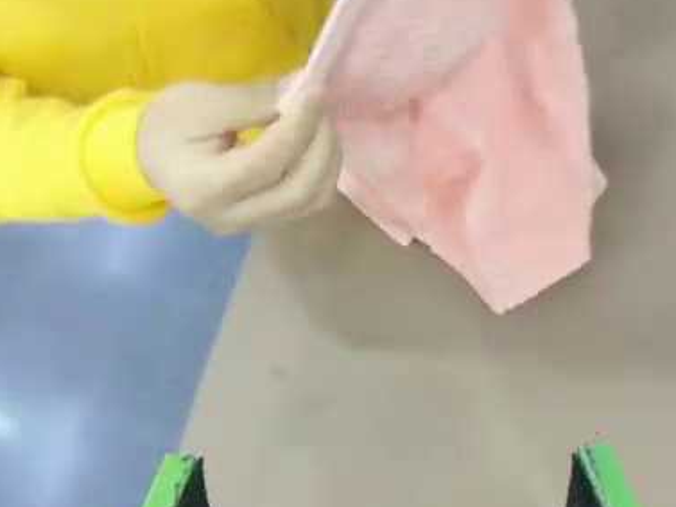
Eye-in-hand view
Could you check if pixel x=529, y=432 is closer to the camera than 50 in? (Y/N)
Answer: Y.
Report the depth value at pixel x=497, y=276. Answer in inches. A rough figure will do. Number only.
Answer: 24
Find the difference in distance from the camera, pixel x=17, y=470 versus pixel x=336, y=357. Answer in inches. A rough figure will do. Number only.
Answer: 57
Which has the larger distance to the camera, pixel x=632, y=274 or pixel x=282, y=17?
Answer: pixel x=282, y=17
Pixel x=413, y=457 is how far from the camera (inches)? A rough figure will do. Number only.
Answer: 25
